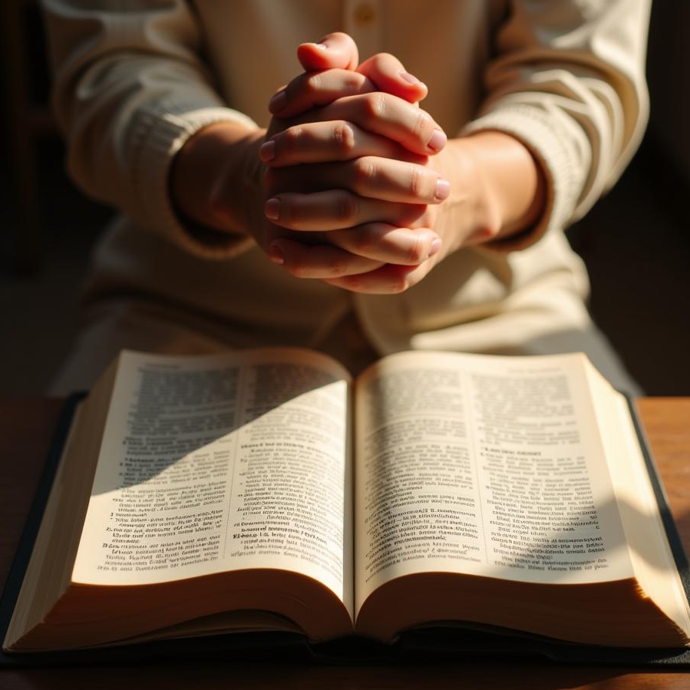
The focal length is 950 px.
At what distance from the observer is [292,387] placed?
2.38 feet

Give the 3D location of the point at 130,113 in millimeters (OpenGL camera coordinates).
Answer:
(-200, 216, -888)

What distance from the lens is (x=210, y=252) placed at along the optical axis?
0.90 m

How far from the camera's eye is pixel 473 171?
0.80 metres

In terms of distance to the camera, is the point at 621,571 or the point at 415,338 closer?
the point at 621,571

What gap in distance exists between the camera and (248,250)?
39.3 inches

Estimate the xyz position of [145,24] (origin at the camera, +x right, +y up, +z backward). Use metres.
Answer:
(-0.20, 0.32, -0.95)

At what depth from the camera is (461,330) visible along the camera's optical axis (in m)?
0.97

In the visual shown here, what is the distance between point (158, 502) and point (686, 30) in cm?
200

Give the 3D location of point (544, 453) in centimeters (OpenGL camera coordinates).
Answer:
(14, -8, -67)

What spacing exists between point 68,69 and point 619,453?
663mm

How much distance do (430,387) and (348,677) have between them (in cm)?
24

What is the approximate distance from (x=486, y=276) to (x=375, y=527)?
43cm

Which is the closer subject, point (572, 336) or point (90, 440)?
point (90, 440)

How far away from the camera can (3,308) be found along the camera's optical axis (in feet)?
6.93

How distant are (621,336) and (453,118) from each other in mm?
1099

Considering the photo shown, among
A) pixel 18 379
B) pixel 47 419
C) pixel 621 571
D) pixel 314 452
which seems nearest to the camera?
pixel 621 571

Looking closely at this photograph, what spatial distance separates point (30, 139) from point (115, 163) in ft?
4.36

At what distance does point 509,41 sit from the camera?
98 centimetres

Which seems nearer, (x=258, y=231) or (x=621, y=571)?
(x=621, y=571)

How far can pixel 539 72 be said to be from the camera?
926mm

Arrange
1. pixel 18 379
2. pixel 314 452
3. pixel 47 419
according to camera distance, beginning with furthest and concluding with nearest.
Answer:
pixel 18 379 → pixel 47 419 → pixel 314 452

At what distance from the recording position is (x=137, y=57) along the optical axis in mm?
962
